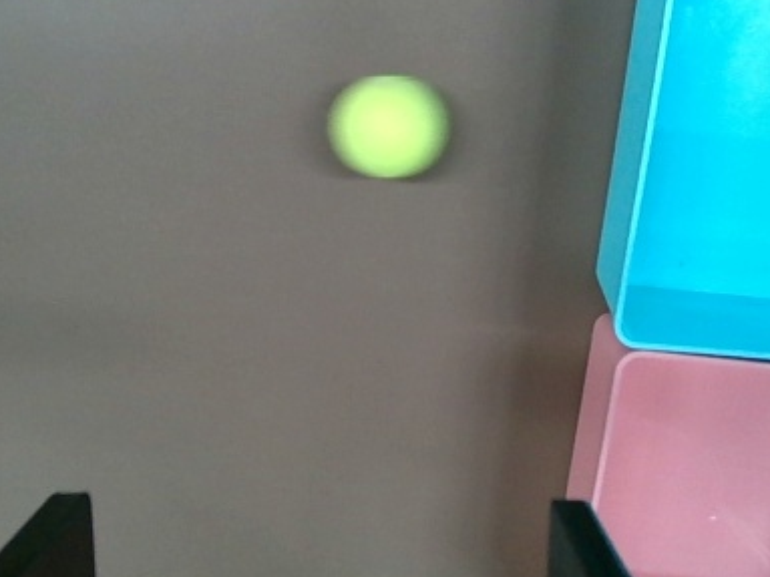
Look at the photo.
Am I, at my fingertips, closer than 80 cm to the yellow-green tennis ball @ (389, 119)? yes
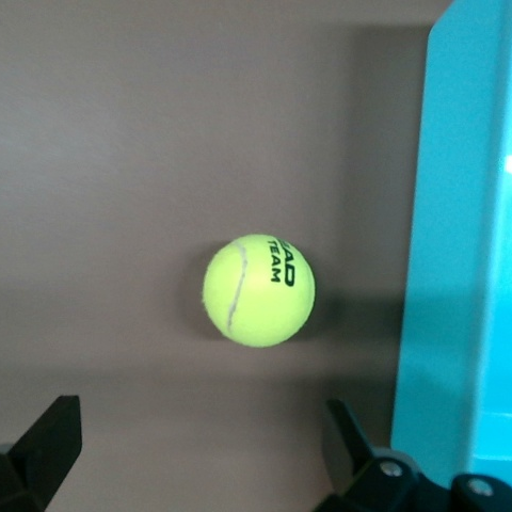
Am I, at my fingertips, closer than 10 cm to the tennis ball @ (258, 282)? yes
